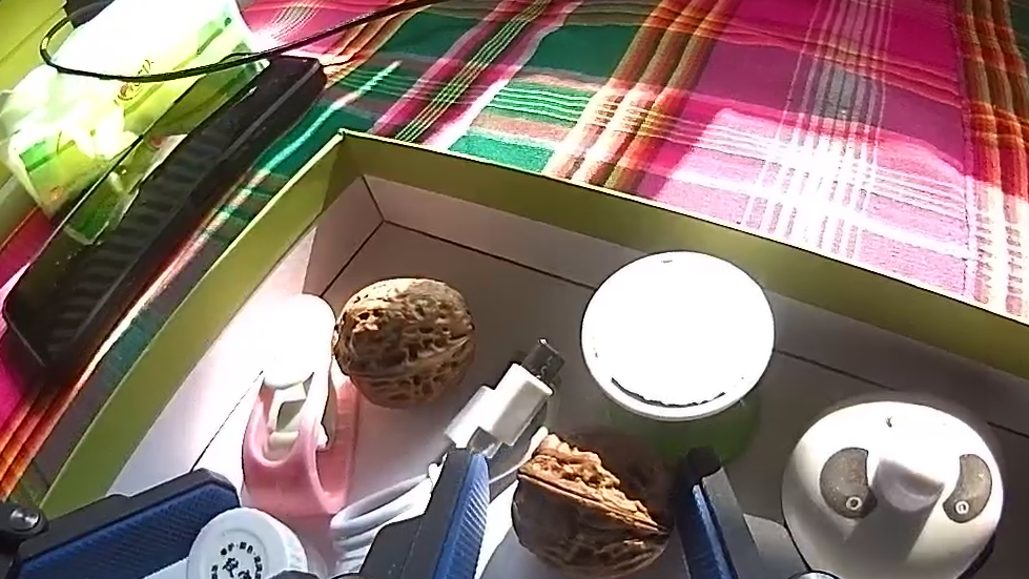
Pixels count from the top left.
The walnut near (402, 332) — depth?
Answer:
13.0 cm.
Not the length, the width: how wide is the walnut near (402, 332)?
Answer:
3.1 cm.
